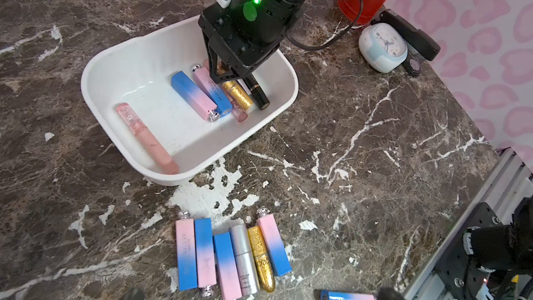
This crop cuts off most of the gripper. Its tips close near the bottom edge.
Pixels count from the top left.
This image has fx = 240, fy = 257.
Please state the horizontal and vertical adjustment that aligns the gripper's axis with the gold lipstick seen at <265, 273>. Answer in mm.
6 millimetres right; 156 millimetres down
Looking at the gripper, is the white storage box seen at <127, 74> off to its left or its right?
left
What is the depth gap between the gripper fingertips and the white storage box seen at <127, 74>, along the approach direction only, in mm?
roughly 259 millimetres
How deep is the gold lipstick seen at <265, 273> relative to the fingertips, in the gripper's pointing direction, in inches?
roughly 5.6 inches
